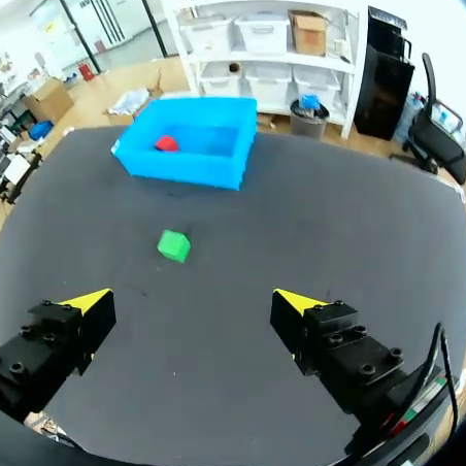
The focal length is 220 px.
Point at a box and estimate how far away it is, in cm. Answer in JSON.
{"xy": [230, 168], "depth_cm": 29.4}
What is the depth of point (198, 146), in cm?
40.2
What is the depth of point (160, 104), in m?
0.414
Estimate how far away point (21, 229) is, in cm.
42.7
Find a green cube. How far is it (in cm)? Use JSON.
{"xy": [174, 244], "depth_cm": 28.1}
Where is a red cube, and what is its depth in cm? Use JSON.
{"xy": [165, 142], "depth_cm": 38.7}
